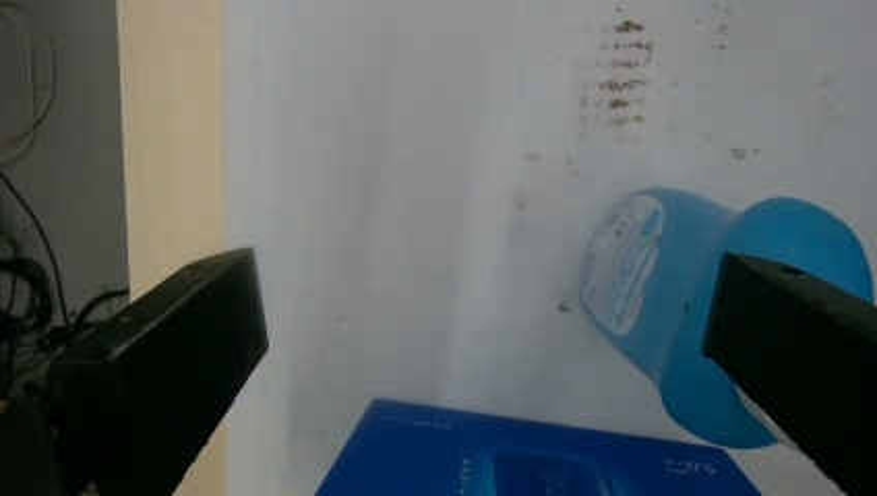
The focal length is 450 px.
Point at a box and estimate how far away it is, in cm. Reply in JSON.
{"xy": [420, 449], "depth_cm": 27.1}
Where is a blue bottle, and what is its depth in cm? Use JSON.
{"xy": [669, 232], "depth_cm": 18.8}
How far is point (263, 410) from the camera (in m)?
0.345
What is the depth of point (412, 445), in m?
0.275
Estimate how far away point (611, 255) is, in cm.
24.2
